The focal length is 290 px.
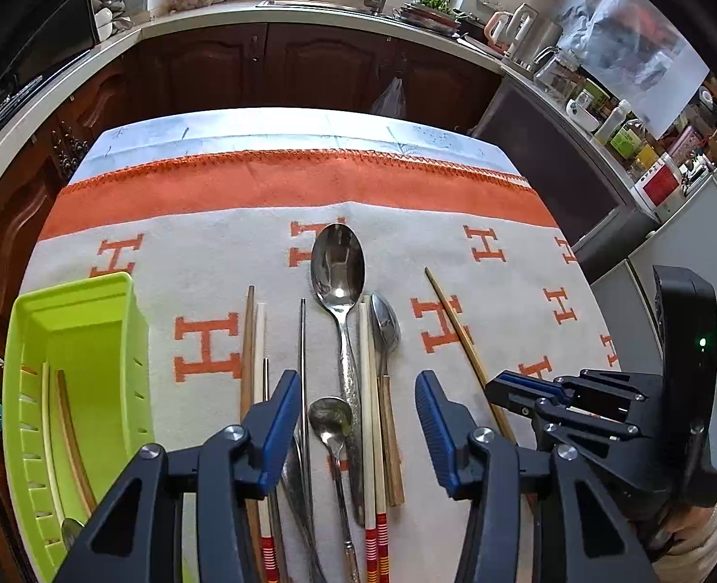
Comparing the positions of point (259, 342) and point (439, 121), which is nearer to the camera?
point (259, 342)

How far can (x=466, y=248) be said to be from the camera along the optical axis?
27.5cm

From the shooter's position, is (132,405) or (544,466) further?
(132,405)

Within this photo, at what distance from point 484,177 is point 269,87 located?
2.180 ft

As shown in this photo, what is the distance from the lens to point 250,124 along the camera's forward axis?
0.997 ft

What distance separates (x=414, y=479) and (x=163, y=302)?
20.9 centimetres

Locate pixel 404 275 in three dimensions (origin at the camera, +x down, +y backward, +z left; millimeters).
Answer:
(-13, -237, -37)

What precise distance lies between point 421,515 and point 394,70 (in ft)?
3.185

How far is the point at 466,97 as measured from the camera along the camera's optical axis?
78.9 centimetres

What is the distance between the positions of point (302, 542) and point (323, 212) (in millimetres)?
250

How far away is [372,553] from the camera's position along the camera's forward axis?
0.410ft

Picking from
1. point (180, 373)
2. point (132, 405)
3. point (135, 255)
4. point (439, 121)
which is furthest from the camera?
point (439, 121)

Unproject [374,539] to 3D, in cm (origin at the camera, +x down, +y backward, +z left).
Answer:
(14.8, -12.9, -1.1)

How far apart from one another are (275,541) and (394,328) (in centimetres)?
16.0

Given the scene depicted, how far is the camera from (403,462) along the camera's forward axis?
0.164m

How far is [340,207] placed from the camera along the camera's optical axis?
0.253 metres

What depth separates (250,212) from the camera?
0.757ft

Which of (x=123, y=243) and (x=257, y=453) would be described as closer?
(x=257, y=453)

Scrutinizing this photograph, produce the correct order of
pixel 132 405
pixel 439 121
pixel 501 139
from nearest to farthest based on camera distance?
pixel 132 405 < pixel 501 139 < pixel 439 121

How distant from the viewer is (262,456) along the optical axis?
0.069 meters

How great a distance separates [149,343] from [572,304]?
0.422 metres

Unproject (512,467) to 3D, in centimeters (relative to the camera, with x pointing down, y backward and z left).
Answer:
(4.5, -5.9, -4.1)

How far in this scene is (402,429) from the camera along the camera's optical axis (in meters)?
0.176
